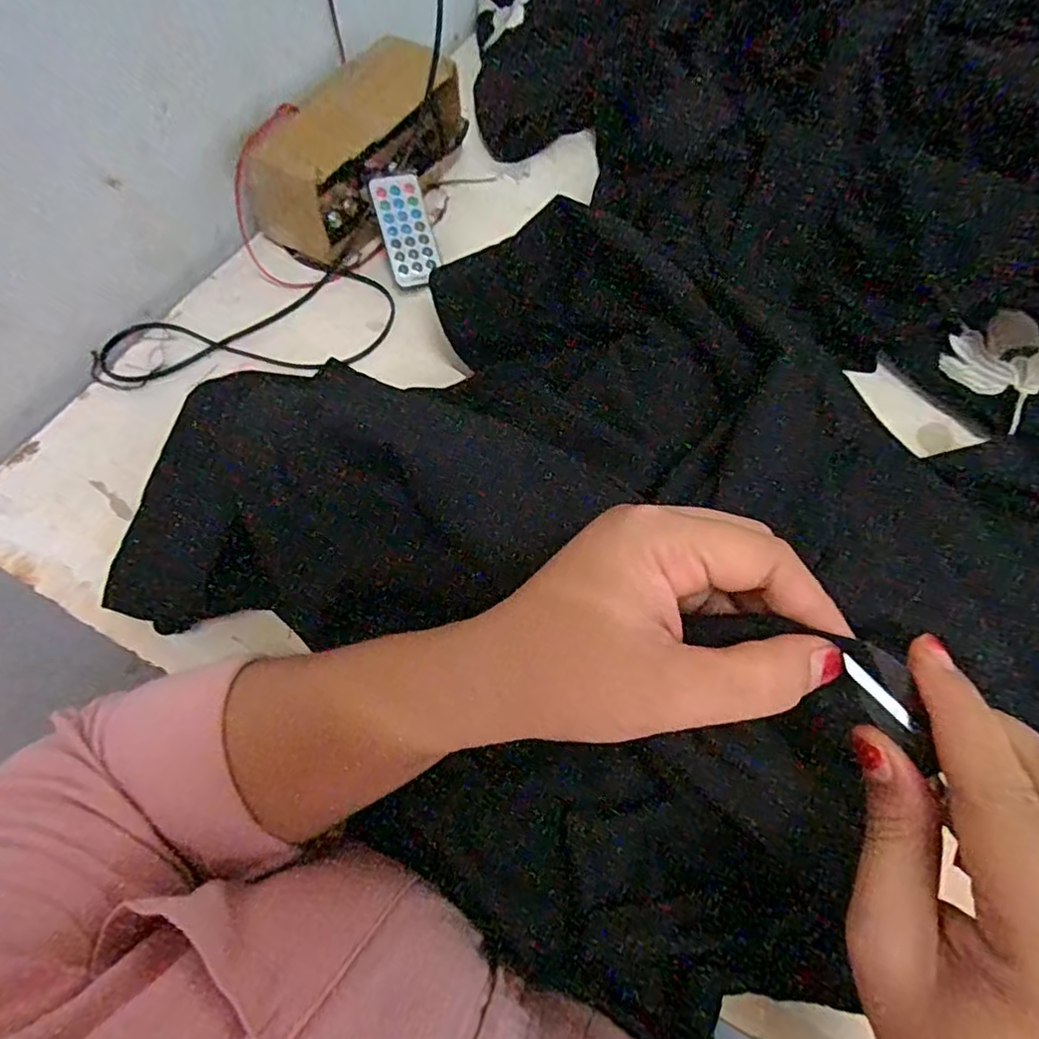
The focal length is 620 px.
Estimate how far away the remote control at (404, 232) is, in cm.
47.6
